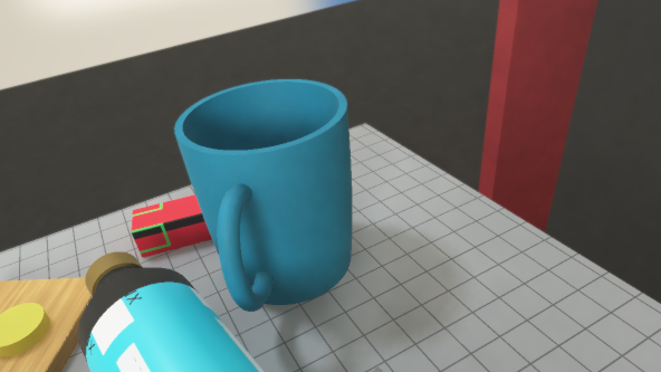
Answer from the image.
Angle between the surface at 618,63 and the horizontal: 90 degrees
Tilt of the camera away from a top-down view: 57 degrees
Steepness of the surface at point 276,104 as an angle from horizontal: 90 degrees
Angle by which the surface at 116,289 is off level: 8 degrees
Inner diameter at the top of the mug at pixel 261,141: 0.082 m
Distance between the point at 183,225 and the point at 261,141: 0.079 m
